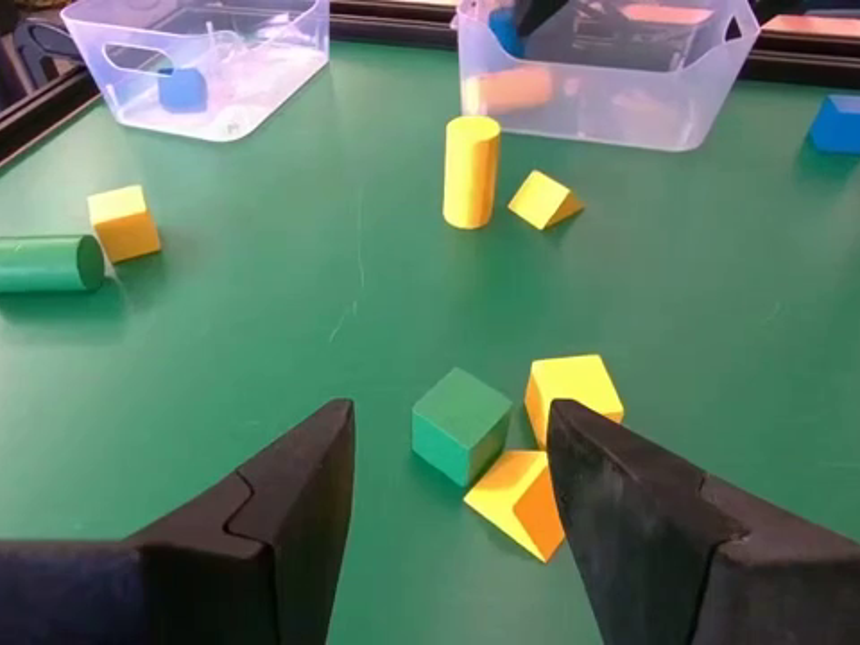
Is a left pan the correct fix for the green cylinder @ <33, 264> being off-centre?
yes
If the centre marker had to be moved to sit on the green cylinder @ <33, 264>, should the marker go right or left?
left
